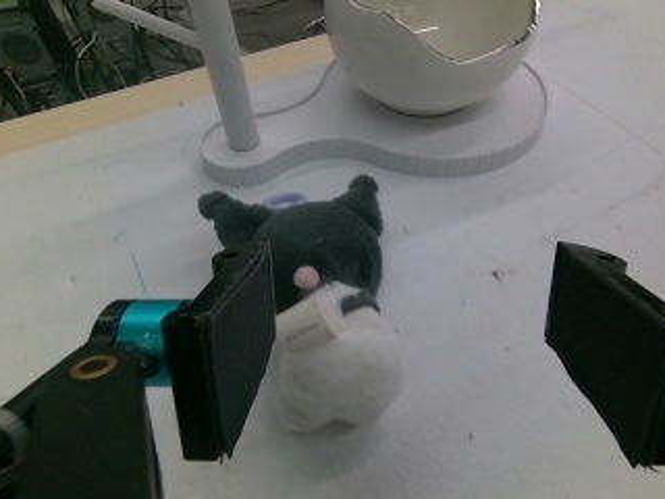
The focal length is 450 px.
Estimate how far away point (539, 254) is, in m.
0.254
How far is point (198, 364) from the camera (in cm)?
7.0
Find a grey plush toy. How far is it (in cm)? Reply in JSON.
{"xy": [323, 233], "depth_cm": 19.5}
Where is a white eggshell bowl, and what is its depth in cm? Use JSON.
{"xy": [427, 53], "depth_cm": 24.9}
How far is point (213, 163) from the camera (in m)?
0.284
